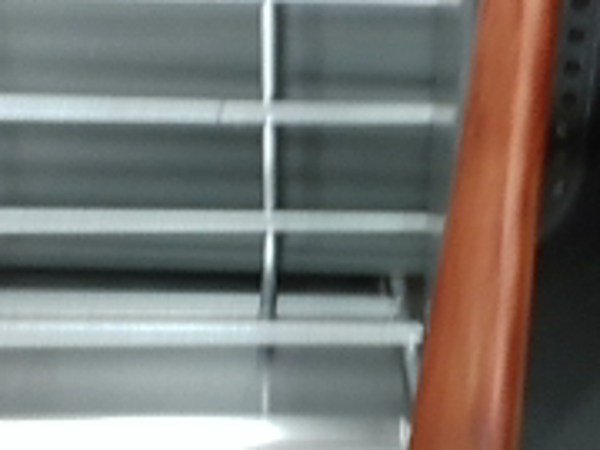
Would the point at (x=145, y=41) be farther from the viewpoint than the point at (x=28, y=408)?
yes
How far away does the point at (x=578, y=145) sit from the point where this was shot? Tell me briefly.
Roughly 25.4 centimetres from the viewpoint.
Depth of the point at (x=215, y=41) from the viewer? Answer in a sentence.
It's roughly 26.3 centimetres from the lens.
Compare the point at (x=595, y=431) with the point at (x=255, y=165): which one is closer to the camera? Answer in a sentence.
It looks like the point at (x=595, y=431) is nearer.
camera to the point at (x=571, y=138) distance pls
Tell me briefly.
25.4 centimetres from the camera.
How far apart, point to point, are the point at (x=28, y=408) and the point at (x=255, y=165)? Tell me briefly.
Approximately 9.2 centimetres.
